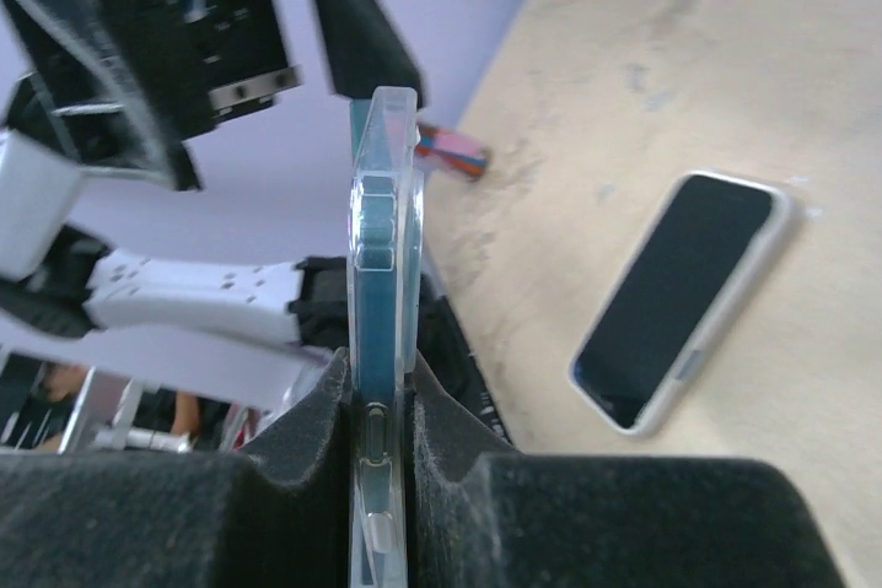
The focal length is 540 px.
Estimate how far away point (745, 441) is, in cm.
25.0
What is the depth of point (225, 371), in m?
1.02
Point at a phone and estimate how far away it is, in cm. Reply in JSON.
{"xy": [716, 238], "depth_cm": 28.3}
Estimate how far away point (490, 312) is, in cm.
48.6
